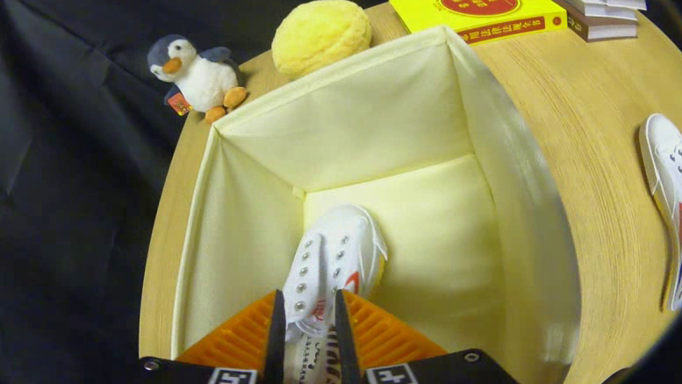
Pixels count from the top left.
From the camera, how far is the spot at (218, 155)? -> The spot at (218, 155) sits about 0.202 metres away.
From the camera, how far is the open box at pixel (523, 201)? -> The open box at pixel (523, 201) sits about 0.119 metres away.
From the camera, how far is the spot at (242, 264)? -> The spot at (242, 264) sits about 0.199 metres away.
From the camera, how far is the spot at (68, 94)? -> The spot at (68, 94) sits about 0.519 metres away.
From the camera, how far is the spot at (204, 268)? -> The spot at (204, 268) sits about 0.166 metres away.
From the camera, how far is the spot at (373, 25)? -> The spot at (373, 25) sits about 0.447 metres away.
